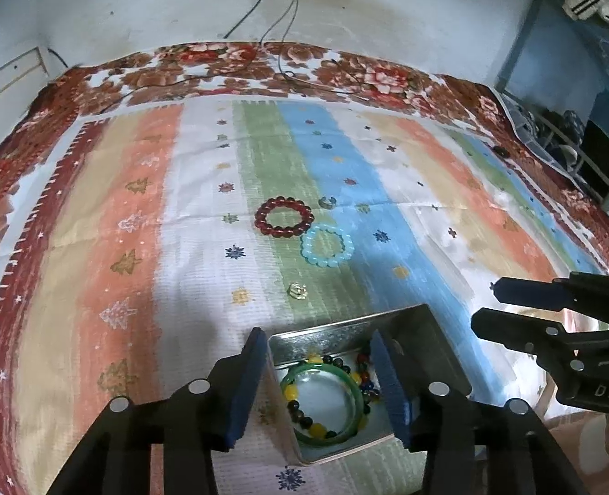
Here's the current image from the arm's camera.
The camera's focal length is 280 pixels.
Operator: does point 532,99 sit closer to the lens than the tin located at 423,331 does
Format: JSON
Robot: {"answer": false}
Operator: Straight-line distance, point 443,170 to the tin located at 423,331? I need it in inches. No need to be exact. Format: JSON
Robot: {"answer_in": 18}
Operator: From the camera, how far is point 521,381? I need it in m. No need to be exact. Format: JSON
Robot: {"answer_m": 0.24}
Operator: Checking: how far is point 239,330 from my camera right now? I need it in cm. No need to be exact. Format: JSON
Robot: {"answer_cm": 25}
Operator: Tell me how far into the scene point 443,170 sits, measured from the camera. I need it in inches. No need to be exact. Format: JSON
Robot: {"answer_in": 21}
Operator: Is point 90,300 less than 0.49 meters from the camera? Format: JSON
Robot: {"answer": true}
